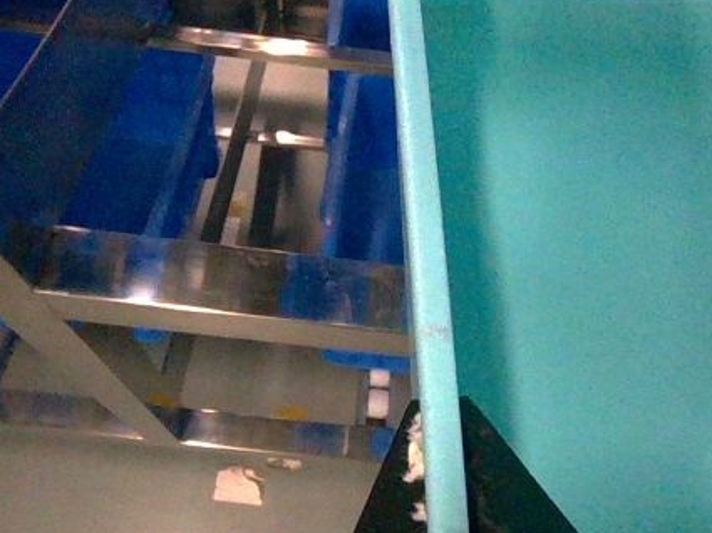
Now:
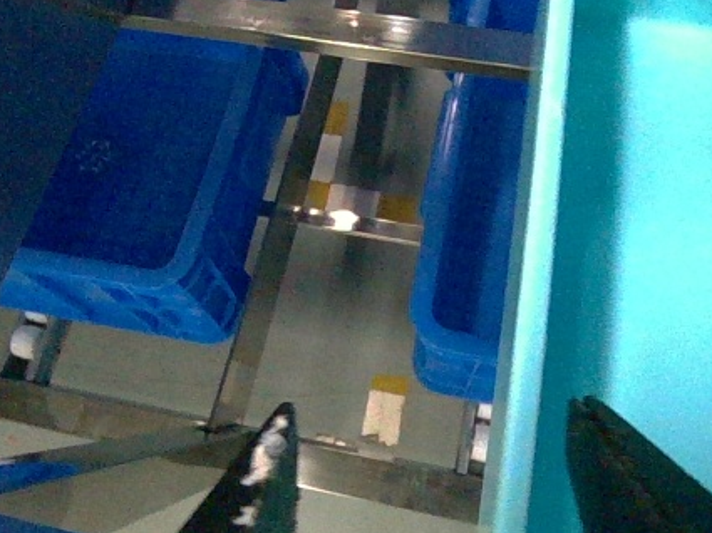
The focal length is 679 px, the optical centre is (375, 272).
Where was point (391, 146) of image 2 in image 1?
[281, 225]
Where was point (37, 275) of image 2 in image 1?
hidden
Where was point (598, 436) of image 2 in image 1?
on the gripper
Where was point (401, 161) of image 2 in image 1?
[290, 233]
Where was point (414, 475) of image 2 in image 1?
[319, 431]
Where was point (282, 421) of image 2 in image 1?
on the gripper
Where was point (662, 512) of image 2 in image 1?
on the gripper
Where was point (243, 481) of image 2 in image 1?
on the gripper
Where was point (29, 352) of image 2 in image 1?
out of view
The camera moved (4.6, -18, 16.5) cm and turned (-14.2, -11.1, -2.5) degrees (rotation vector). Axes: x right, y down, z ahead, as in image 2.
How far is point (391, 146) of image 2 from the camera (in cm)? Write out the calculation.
Match in image 1: (281, 225)
Lens distortion: small
Without the rotation = (281, 225) rotated by (14.2, 11.1, 2.5) degrees = (418, 49)
Disparity in y = 49 - 146 = -97 px
Pixels from centre = 49 - 272 = -223 px
Depth = (focal length × move down - pixels from centre × move ahead) / disparity = (679 × (-18) - (-223) × 16.5) / (-97) = (-12222 - (-3679.5)) / (-97) = -8542.5 / (-97) = 88.1 cm
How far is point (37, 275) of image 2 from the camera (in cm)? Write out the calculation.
Match in image 1: hidden, so can't triangulate
Estimated depth ≈ 48.1 cm
